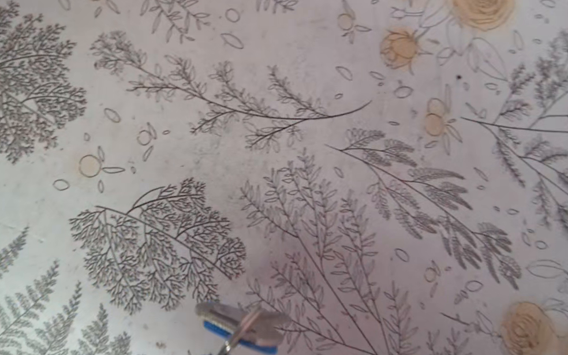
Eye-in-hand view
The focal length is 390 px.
### Checking: how far is the spot at 476,38 from my camera right now (mm)?
215

### Give the depth of the spot at 550,307 relative to the camera. (in mm)
221

### In this picture, how far from the camera is the spot at 340,261 (mm)?
188

### how far away is the spot at 487,295 from the camera in this shot
(in mm)
210

### Tell me if the spot at 460,42 is farther away than the spot at 230,83. Reply YES or NO.
YES.

### Between the spot at 178,210 and the spot at 340,261, what's the distance (mm)?
77

### How far away from the viewer does the spot at 178,210 sit (mm)?
166

